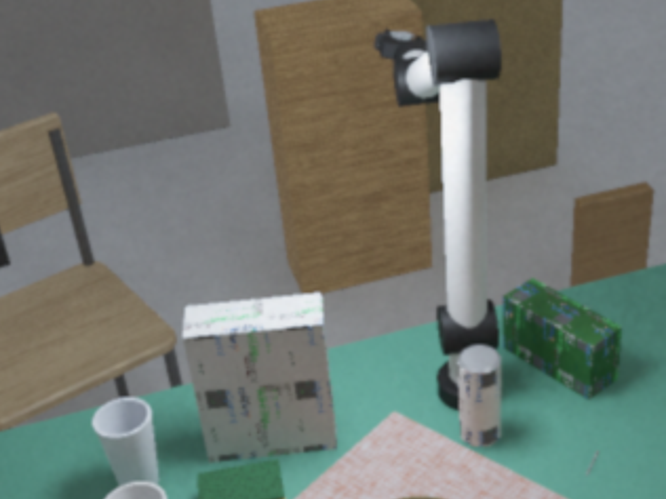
The segment joining the can at x=479, y=396 and the box at x=262, y=377 has a length of twenty-seven centimetres.
In this image, the depth of the spot at x=142, y=415 is roughly one hundred forty-one centimetres.
Measured from the camera, the spot at x=443, y=337 is one hundred forty-four centimetres away.
Taking depth into account, the spot at x=481, y=281 and the spot at x=142, y=415 are forty-six centimetres apart.
The camera is separated from the can at x=479, y=396 by one hundred thirty-eight centimetres.
